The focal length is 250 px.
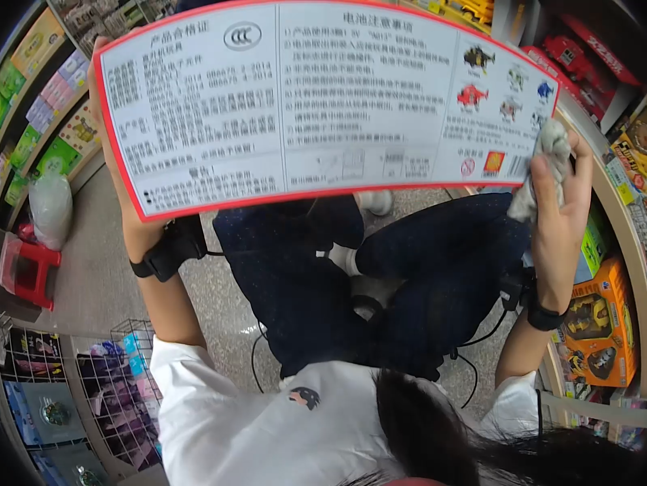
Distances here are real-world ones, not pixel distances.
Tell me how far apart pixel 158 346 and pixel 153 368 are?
32 mm

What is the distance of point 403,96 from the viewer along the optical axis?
0.317 ft

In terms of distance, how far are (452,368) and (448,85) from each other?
69.4cm

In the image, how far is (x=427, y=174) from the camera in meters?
0.13

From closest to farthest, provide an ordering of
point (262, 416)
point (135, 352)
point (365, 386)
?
point (262, 416)
point (365, 386)
point (135, 352)

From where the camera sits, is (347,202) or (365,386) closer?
(365,386)

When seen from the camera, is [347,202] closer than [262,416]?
No

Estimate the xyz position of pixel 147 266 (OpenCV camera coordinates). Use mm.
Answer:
(-166, 22, 190)

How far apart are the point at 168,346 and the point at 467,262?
44.4 centimetres

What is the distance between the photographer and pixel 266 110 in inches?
3.62

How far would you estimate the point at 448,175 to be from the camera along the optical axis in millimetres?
131

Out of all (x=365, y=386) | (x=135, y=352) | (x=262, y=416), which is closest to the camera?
(x=262, y=416)

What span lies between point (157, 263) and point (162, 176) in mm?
132

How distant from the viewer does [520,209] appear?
0.15 meters

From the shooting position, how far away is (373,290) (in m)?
0.64

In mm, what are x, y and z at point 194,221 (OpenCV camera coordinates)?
(-140, -23, 243)

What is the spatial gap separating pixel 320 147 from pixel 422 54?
0.07m

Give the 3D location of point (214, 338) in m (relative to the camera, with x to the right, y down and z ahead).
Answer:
(-0.331, 0.290, 0.663)

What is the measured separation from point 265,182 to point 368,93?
0.210 ft

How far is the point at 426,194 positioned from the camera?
0.71m

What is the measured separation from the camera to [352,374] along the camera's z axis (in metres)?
0.34

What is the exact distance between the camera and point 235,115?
9.0 cm
